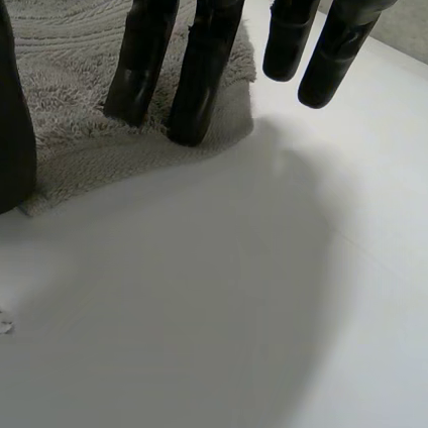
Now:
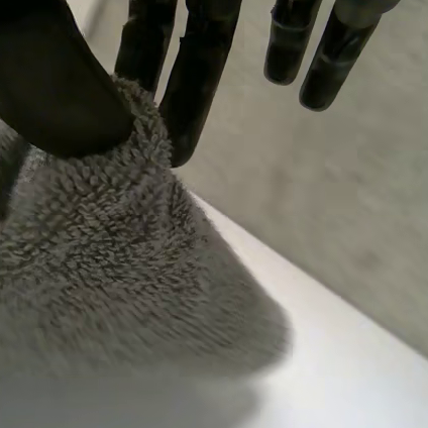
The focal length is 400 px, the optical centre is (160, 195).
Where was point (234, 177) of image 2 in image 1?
out of view
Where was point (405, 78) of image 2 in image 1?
out of view
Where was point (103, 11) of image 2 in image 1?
out of view
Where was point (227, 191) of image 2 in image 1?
out of view
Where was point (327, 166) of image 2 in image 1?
out of view
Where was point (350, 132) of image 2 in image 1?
out of view
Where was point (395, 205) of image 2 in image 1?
out of view
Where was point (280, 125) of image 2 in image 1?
out of view
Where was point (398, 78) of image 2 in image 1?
out of view
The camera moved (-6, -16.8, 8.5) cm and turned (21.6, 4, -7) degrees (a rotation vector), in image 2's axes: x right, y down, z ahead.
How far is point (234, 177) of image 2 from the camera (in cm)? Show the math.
In image 1: out of view, so can't triangulate
Depth ≈ 72.2 cm
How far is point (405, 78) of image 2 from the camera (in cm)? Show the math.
In image 1: out of view, so can't triangulate
Depth ≈ 56.7 cm
